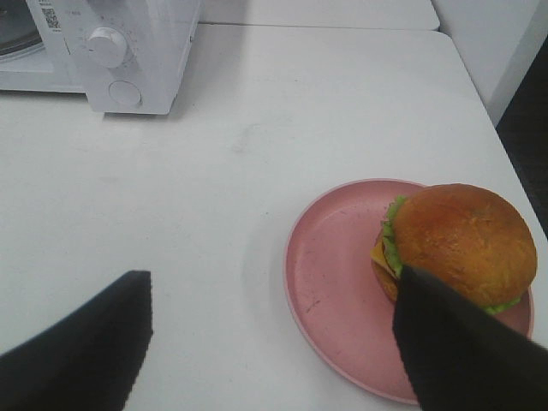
Robot hand: nearer to the burger or to the pink plate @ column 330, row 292?
[1] the burger [2] the pink plate
1
